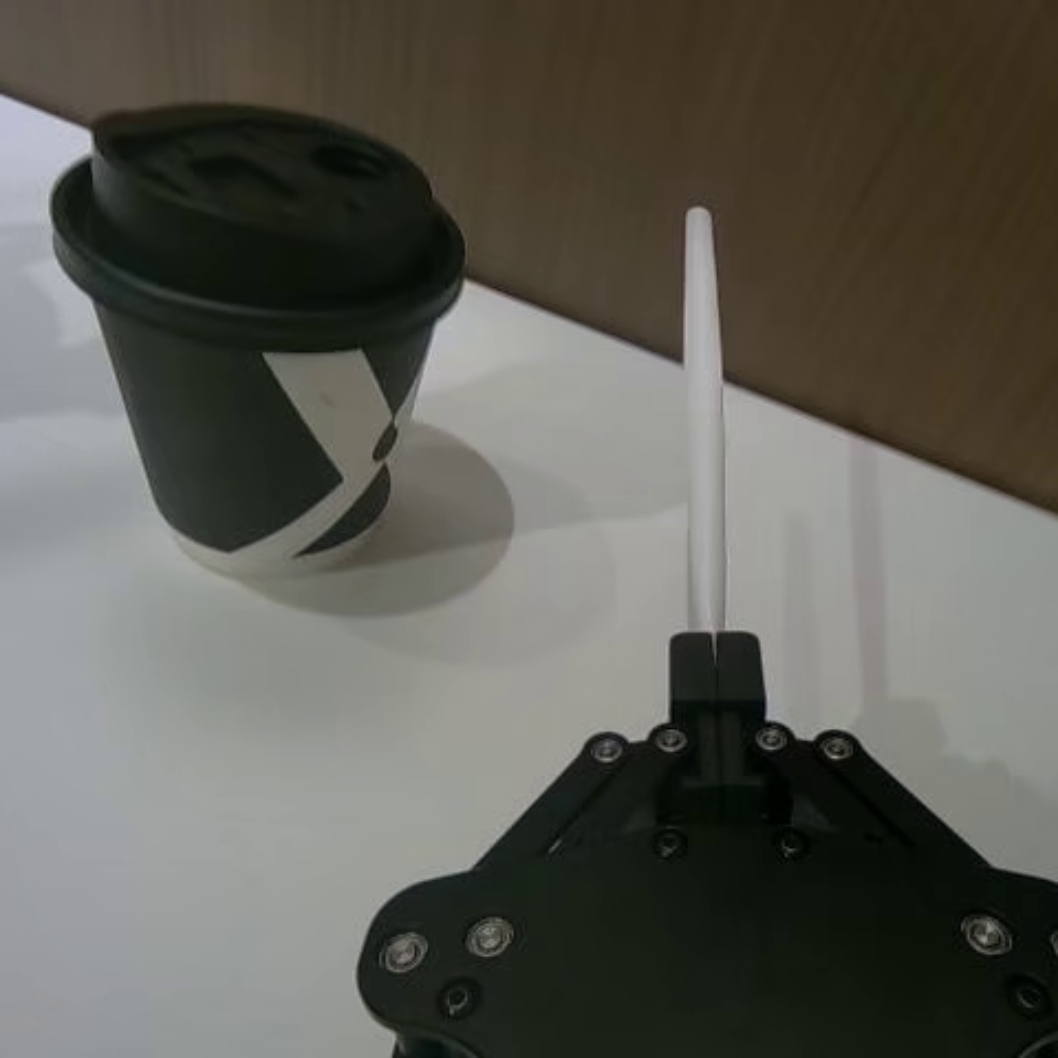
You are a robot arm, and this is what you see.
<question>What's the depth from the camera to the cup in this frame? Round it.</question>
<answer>I'd estimate 18 centimetres.</answer>
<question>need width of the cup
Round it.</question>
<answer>Looks like 9 centimetres.</answer>
